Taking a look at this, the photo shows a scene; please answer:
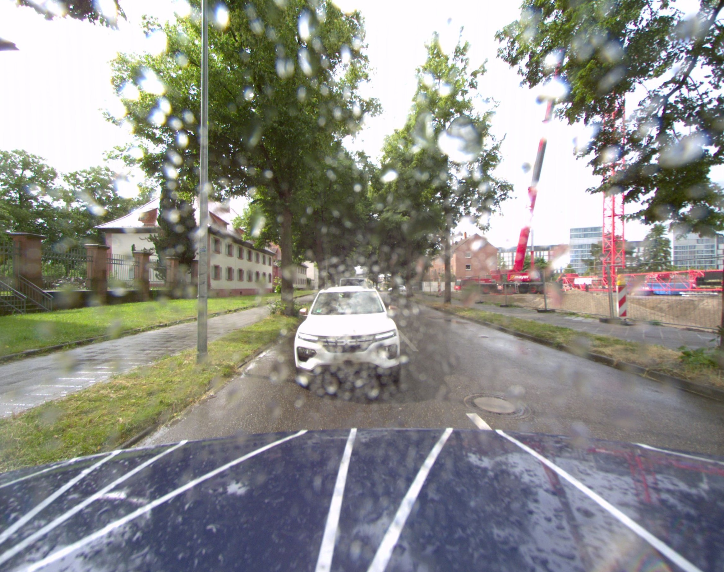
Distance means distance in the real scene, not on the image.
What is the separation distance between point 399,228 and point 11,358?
23.7m

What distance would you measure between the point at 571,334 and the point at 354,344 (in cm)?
745

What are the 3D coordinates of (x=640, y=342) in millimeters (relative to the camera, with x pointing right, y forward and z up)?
(6856, 7192, -1401)

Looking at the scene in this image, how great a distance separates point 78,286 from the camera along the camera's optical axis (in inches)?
705

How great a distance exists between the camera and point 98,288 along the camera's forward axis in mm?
16133

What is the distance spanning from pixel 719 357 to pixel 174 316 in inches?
600

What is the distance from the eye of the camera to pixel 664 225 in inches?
256

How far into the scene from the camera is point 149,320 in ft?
34.5

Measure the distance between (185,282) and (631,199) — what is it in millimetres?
29542

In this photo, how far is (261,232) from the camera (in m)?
24.5

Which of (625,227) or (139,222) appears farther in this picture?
(139,222)

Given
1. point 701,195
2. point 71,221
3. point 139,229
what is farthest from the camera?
point 71,221

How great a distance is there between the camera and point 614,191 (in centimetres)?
599

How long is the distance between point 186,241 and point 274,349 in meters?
22.7

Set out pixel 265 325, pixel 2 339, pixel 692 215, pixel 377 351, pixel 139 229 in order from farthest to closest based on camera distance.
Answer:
pixel 139 229 > pixel 265 325 > pixel 2 339 > pixel 692 215 > pixel 377 351

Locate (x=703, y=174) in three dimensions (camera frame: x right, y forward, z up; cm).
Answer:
(619, 534, 202)

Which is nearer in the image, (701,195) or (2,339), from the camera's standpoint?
(701,195)

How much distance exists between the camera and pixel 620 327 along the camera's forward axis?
929 cm

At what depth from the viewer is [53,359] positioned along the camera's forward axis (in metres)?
5.66

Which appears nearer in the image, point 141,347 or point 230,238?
point 141,347

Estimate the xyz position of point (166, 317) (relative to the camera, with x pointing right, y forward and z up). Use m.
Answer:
(-7.95, 11.22, -1.30)

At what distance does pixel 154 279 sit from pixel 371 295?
3122 cm

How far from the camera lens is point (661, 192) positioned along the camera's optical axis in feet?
19.9
